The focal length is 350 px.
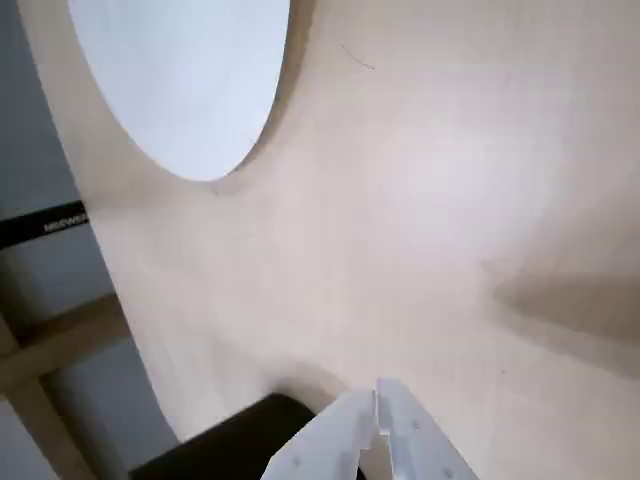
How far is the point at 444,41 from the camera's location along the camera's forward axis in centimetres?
9.6

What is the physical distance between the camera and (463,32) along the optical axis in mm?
92

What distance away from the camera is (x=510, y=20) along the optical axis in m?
0.085

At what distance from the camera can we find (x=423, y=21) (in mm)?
97
